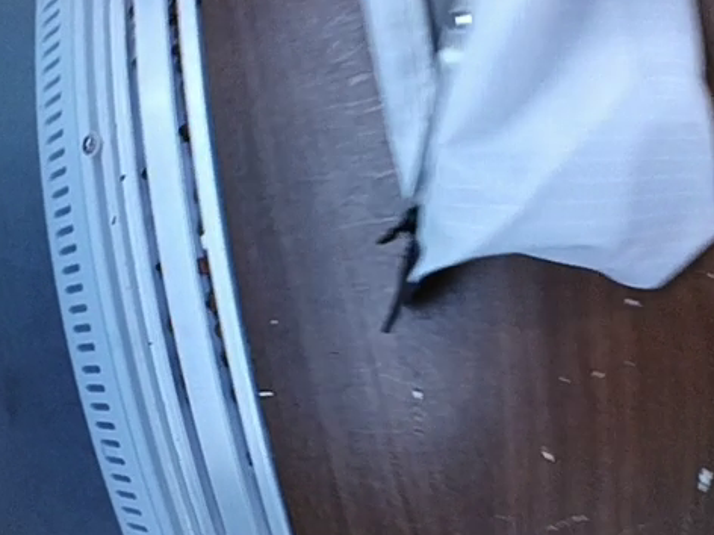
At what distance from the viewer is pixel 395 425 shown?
0.642 feet

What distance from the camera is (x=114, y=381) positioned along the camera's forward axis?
0.824ft

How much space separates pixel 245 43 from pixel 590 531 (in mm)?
247

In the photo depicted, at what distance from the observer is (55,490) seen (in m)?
0.294

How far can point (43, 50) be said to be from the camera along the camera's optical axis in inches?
10.05

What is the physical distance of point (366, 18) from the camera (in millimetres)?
183

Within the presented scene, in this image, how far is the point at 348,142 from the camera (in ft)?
0.629

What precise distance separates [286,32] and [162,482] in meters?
0.231

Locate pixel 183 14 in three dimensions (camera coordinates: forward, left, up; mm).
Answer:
(216, 82, 121)

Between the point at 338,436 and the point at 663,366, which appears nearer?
the point at 663,366

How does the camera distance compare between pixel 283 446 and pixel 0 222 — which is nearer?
pixel 283 446

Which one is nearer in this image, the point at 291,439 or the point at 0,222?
the point at 291,439

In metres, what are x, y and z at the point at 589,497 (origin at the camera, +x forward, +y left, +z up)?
(0.168, -0.089, -0.087)

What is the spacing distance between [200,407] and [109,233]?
0.324 feet

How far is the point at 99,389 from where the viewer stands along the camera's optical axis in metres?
0.257

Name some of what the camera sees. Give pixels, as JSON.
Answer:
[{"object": "pouch", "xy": [575, 106]}]

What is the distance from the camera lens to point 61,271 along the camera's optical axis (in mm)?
260

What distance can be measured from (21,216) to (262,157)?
0.182 metres
